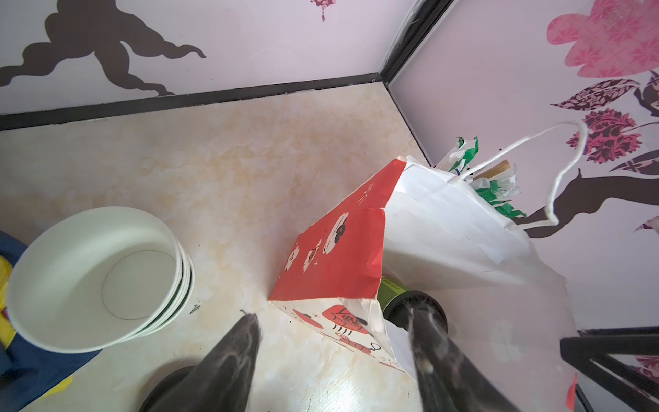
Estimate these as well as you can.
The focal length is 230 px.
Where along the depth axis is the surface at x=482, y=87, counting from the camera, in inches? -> 20.5in
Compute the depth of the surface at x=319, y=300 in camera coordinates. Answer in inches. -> 6.6in
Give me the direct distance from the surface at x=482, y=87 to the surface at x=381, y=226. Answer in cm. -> 54.3cm
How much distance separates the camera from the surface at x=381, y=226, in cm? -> 14.6cm
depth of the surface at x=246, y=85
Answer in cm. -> 47.8cm
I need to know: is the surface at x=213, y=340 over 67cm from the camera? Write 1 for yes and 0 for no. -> 0
